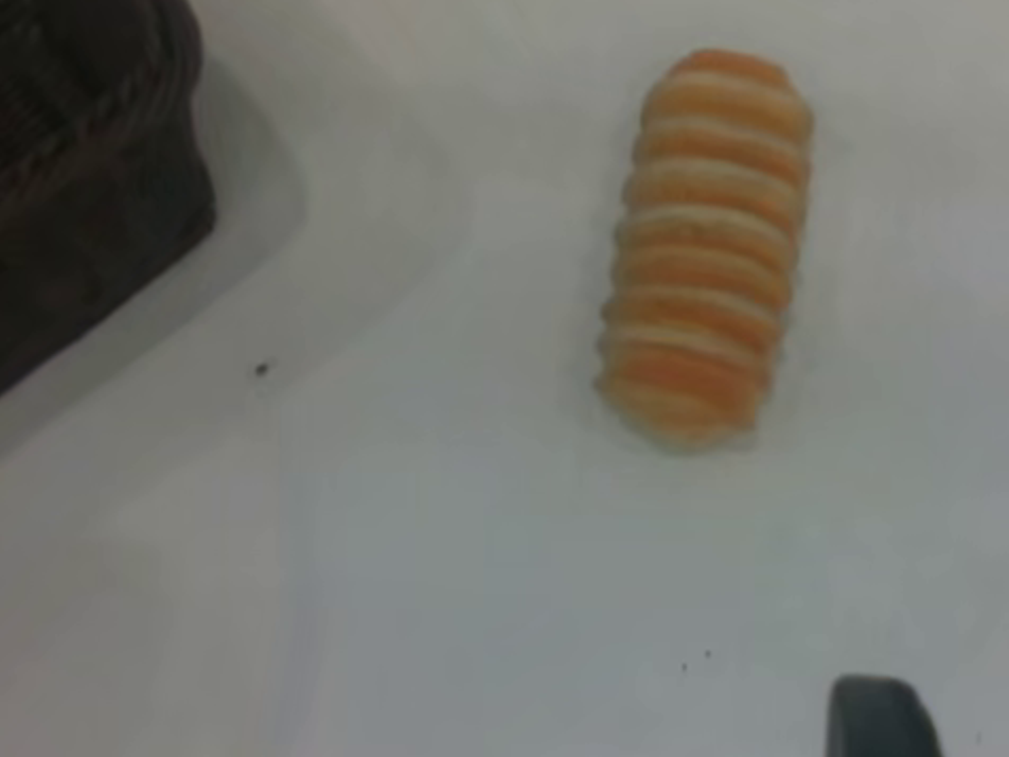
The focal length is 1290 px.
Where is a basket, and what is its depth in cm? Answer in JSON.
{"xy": [47, 164], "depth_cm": 39.9}
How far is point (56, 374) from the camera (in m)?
0.48
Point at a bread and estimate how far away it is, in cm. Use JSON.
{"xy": [704, 249], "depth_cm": 42.4}
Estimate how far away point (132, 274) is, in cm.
47.3
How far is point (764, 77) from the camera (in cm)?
45.4
